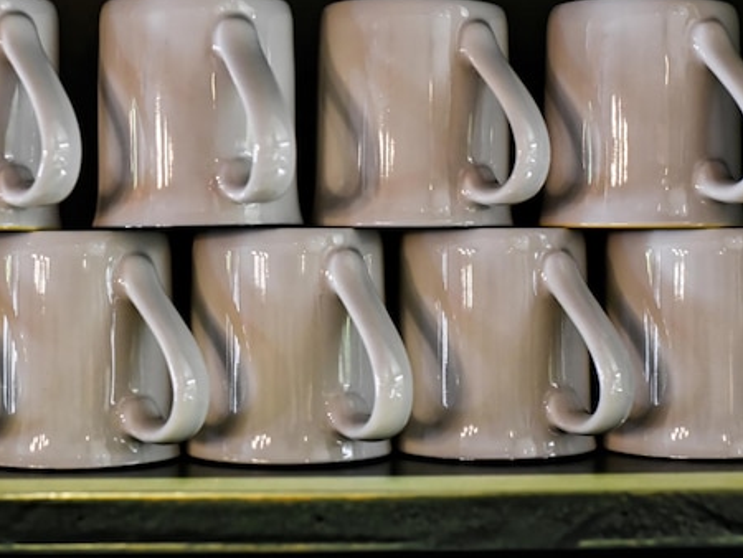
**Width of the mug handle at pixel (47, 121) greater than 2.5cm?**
No.

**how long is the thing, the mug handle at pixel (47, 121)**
7.4cm.

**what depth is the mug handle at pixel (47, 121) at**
90.5cm.

